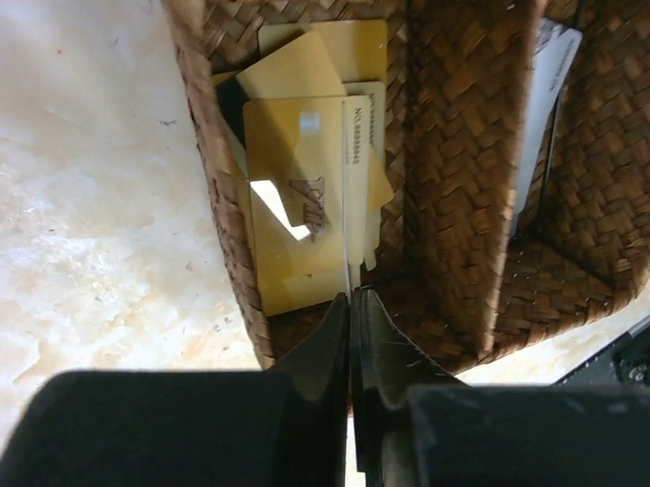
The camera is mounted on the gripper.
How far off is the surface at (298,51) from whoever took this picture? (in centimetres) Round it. 17 centimetres
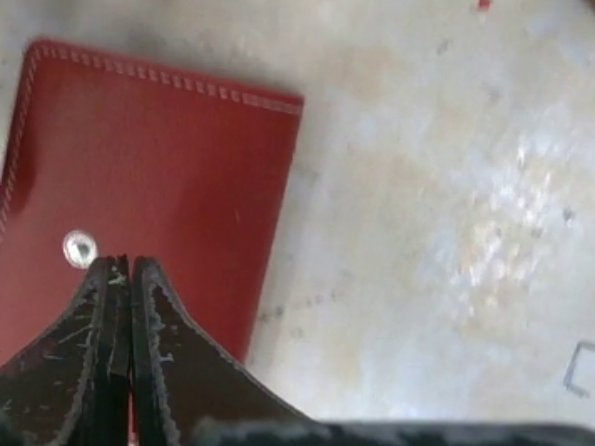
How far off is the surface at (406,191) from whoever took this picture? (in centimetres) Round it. 21 centimetres
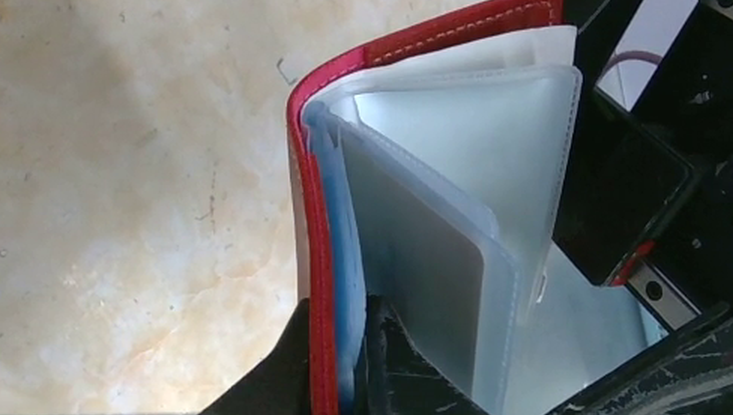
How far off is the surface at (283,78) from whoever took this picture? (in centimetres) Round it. 33 centimetres
